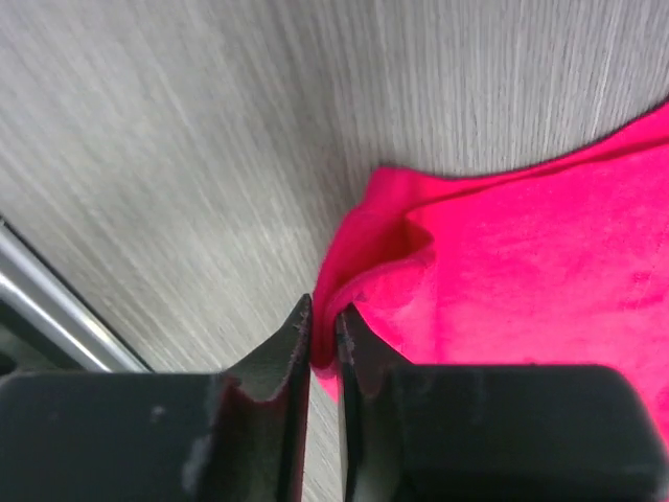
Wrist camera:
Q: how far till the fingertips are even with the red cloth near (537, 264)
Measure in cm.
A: 4.3
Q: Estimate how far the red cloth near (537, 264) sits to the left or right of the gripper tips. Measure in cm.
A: right: 10.4
